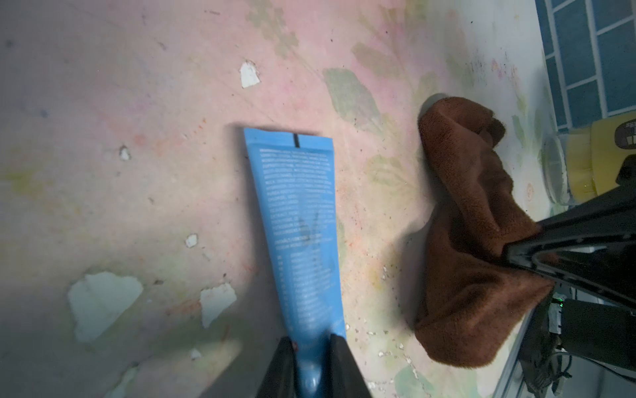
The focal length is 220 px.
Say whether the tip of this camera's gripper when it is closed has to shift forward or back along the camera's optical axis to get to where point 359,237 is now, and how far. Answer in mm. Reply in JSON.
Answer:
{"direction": "forward", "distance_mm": 35}

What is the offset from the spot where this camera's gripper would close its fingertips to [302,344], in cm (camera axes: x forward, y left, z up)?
(-1.3, 0.3, 0.5)

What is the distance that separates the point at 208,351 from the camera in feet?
0.287

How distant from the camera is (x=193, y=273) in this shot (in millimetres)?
86

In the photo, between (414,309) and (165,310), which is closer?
(165,310)

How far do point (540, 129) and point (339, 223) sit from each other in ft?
1.382

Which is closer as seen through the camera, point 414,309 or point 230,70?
point 230,70

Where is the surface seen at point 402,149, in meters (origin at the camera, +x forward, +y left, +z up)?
(0.156, -0.064, 0.041)

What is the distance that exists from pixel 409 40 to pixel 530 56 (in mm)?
315

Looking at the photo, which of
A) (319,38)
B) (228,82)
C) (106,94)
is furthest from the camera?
(319,38)

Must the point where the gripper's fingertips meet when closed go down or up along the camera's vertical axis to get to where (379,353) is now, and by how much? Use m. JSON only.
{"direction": "down", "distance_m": 0.030}

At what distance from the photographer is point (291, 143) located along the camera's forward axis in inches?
3.80

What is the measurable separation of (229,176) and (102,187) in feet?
0.134

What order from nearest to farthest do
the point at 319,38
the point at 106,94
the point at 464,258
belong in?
1. the point at 106,94
2. the point at 319,38
3. the point at 464,258

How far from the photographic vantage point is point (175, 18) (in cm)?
8.7

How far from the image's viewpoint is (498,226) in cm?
13.9

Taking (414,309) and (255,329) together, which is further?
(414,309)

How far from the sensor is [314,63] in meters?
0.121

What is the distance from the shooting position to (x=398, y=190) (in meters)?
0.151

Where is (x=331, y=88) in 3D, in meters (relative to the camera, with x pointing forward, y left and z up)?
(0.126, -0.011, 0.065)

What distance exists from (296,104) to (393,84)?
8.3 centimetres

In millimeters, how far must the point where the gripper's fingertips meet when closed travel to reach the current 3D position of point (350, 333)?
38

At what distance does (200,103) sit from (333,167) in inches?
2.44

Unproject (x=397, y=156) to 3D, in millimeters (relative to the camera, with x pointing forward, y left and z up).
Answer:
(153, -59, 35)

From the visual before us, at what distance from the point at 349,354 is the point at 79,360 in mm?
87

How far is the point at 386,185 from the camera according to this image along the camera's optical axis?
14.5 centimetres

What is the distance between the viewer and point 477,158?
6.23 inches
